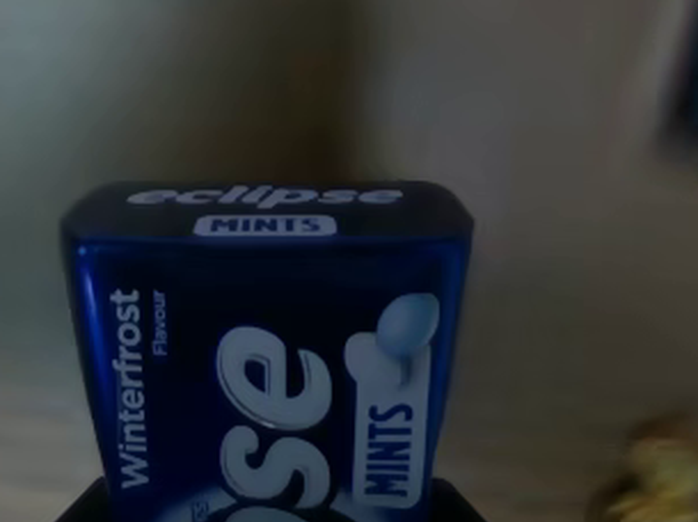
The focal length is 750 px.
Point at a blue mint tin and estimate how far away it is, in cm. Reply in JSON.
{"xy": [268, 294], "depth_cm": 6.0}
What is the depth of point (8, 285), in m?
0.153
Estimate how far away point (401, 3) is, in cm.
14.0
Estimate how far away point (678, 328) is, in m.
0.164
